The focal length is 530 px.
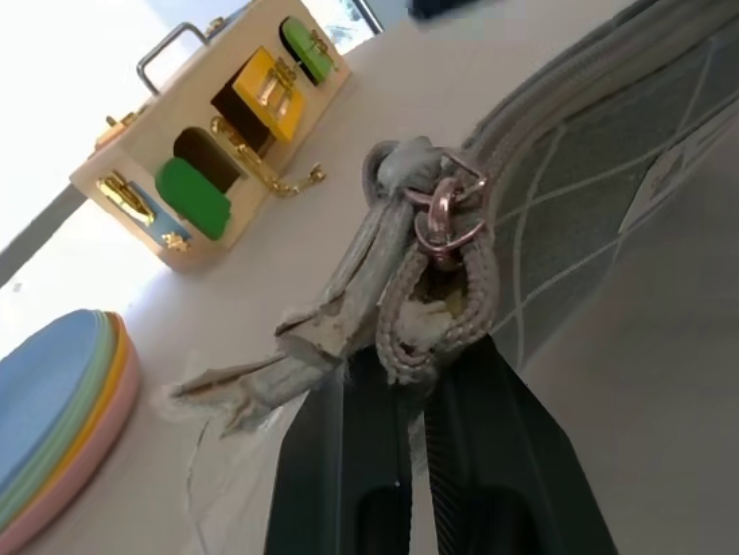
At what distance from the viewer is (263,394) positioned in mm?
79

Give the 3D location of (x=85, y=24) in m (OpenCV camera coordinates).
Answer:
(-0.419, -0.374, 0.773)

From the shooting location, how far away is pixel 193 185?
17.86 inches

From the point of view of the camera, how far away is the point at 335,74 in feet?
2.03

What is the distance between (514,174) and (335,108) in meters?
0.52

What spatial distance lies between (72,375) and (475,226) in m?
0.40

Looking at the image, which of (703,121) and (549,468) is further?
(703,121)

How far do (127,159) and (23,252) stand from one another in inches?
13.52

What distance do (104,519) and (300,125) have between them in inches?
15.95

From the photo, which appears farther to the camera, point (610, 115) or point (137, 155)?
point (137, 155)

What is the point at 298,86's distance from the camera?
1.873 feet

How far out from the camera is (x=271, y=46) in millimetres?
548

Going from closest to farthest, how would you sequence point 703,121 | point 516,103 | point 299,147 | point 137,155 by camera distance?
point 516,103 < point 703,121 < point 137,155 < point 299,147

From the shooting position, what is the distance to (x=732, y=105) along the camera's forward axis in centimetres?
13.6

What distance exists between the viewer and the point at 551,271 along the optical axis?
129 mm

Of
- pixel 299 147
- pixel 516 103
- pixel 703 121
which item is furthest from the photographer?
pixel 299 147

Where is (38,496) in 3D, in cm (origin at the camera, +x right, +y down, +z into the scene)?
(-20.2, 13.4, 31.6)

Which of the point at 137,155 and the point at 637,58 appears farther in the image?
the point at 137,155

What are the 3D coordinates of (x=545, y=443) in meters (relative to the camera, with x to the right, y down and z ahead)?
(0.021, 0.020, 0.065)

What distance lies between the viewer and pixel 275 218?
0.47 metres

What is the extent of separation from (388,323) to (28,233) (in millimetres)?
750

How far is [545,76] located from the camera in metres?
0.09

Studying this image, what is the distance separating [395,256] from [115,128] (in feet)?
1.55
